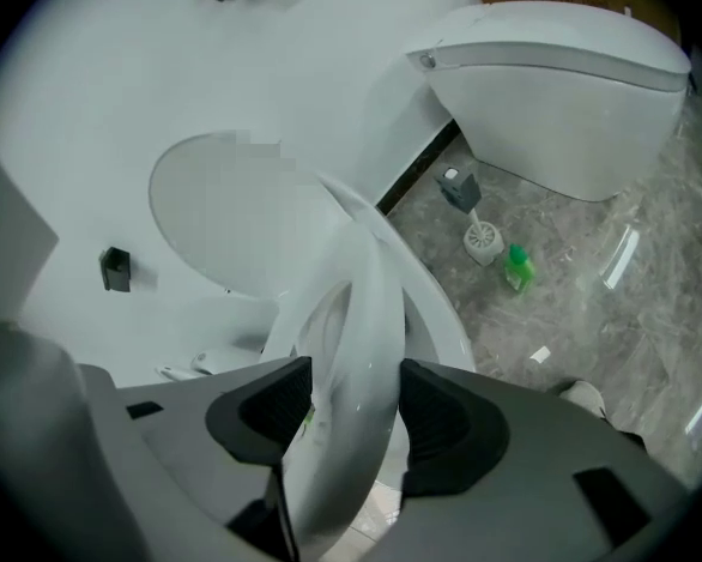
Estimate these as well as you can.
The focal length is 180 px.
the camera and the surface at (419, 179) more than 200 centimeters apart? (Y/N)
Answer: N
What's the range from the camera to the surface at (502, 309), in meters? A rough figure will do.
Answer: 0.45 meters
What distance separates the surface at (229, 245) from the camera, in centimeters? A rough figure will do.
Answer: 36 centimeters
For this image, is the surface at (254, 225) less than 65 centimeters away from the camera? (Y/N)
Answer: Y
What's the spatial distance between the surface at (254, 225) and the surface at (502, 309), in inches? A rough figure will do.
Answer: 28 inches
